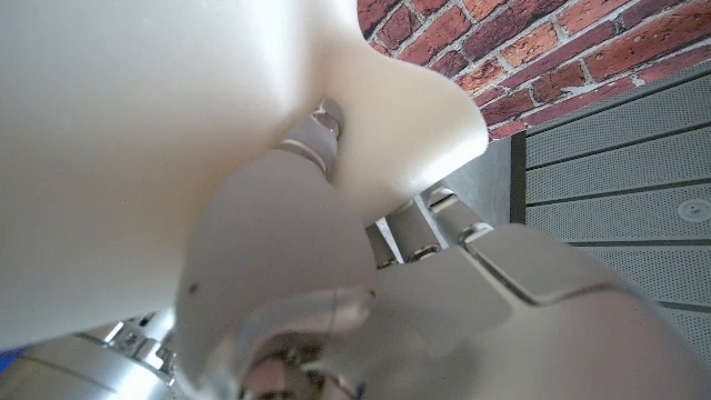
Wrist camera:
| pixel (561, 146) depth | 1.241 m |
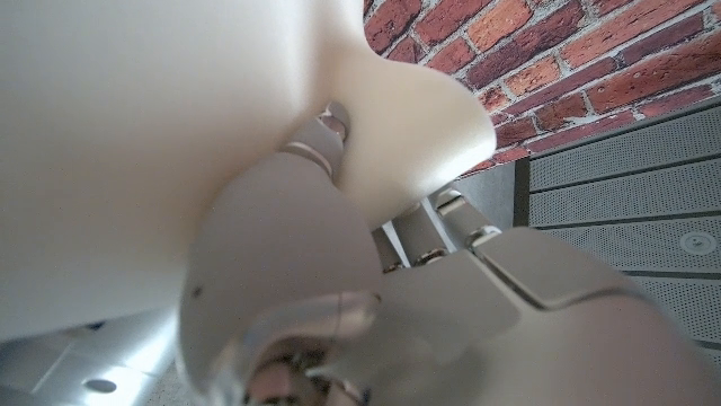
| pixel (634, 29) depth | 0.388 m |
